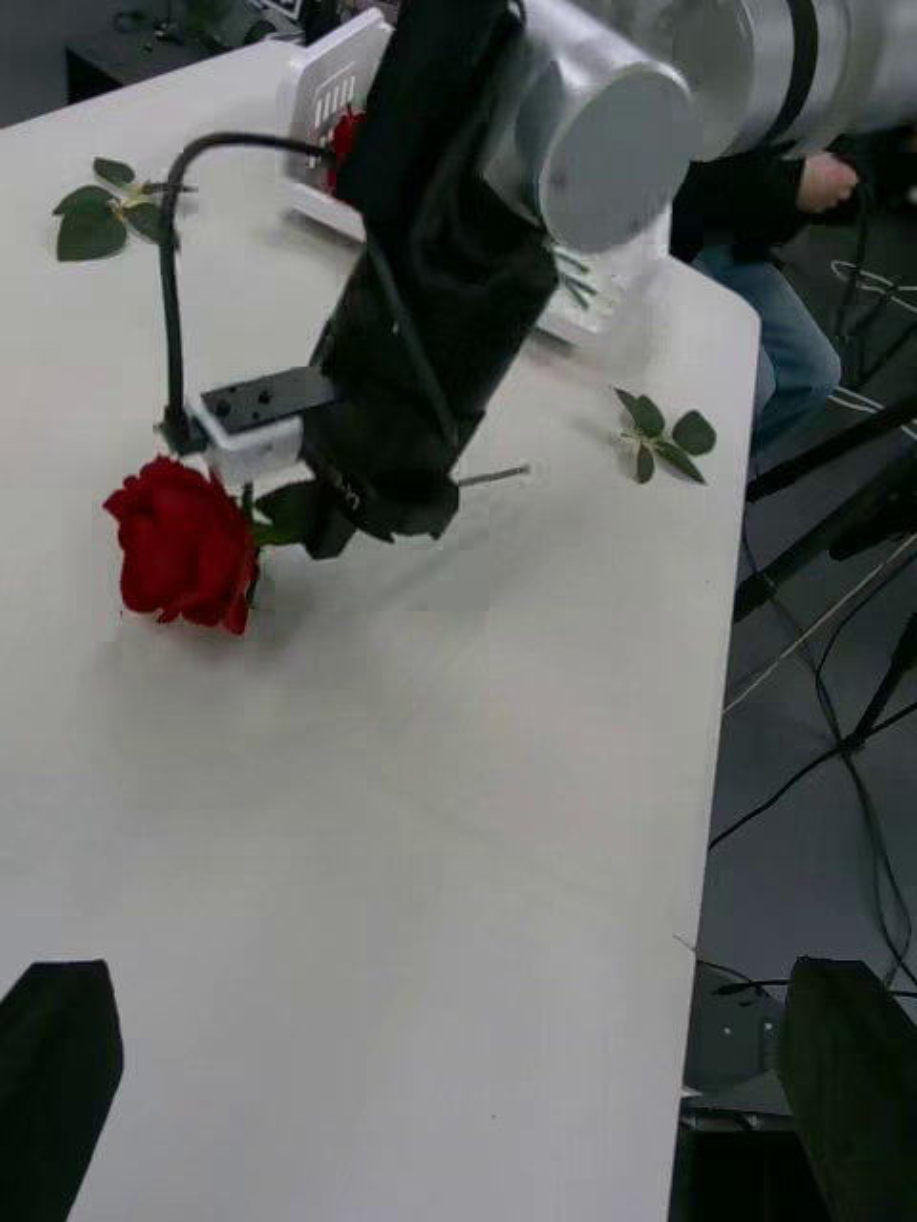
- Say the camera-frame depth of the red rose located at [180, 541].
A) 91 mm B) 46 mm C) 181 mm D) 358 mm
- D
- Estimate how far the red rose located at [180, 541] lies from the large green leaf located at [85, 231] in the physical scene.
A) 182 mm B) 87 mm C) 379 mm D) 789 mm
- C
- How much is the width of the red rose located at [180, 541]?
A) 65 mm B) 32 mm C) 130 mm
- A
